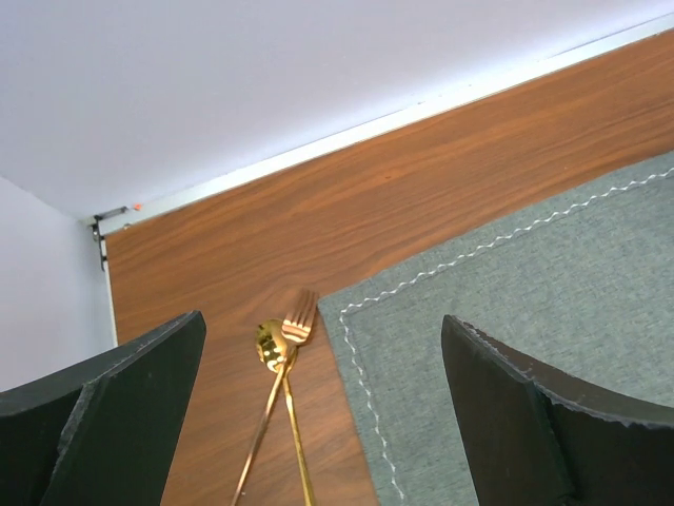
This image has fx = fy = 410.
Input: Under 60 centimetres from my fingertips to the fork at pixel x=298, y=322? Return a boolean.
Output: True
